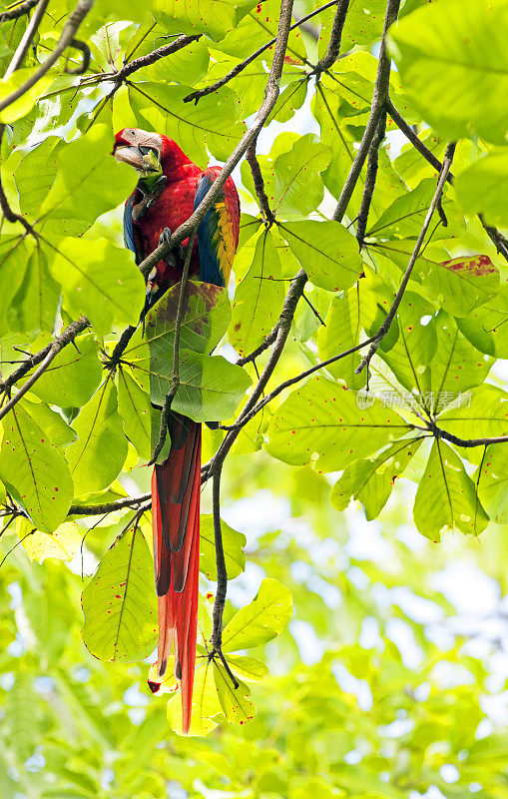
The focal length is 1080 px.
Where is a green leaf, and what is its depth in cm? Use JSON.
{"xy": [329, 426], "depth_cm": 146.1}
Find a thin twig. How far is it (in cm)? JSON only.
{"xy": [411, 260], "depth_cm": 130.2}
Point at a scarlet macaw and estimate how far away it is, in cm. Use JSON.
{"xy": [184, 457], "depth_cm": 152.4}
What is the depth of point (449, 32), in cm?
84.7
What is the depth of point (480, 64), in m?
0.850
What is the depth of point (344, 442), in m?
1.461
